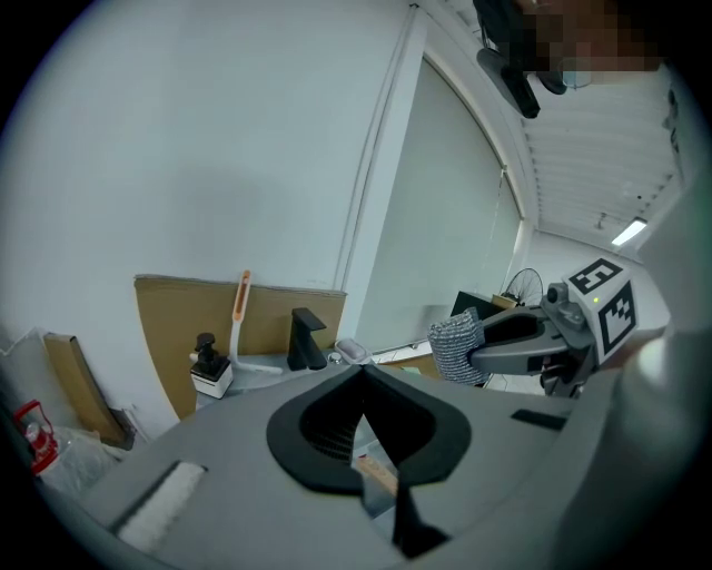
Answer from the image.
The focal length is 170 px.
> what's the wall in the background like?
plain and white
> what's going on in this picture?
a fisheye view past a gripper's black jaws shows a grey surface with a faucet, a pump bottle and a brush, while another gripper on the right holds a grey cloth.
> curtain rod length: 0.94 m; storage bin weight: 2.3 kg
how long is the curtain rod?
0.94 m
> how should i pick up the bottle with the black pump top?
grip it around the body and keep it upright, without pressing down on the pump.
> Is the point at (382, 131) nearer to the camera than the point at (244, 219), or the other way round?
point at (244, 219)
